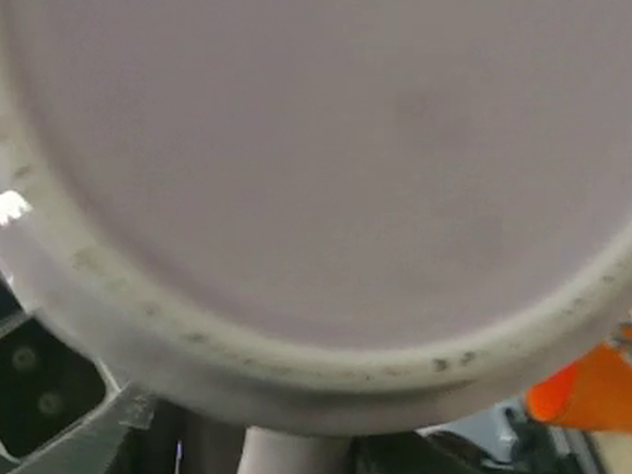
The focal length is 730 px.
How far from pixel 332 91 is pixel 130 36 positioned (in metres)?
0.02

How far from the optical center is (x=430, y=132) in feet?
0.27

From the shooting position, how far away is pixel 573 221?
8.7 centimetres

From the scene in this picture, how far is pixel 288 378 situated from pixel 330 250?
15 millimetres

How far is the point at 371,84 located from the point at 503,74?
16 millimetres

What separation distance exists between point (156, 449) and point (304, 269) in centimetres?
5.1

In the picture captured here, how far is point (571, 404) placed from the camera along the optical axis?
0.53 m

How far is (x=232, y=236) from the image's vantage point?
0.08m

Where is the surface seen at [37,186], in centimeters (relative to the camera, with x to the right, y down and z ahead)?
(-2.7, -0.5, 7.0)

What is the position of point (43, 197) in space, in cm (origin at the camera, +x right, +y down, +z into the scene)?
(-2.7, -0.4, 7.0)

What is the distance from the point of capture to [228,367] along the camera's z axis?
76mm

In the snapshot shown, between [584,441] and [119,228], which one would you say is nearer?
[119,228]

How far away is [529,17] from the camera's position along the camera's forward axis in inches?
3.36

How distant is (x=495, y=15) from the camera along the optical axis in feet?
0.28

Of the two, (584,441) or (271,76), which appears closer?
(271,76)

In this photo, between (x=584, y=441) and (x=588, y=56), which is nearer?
(x=588, y=56)

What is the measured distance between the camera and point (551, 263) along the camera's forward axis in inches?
3.39

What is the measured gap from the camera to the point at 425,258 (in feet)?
0.27

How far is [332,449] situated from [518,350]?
27 mm

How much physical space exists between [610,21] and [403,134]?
2.8 centimetres

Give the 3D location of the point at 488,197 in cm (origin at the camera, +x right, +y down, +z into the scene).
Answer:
(1.9, -0.4, 8.5)
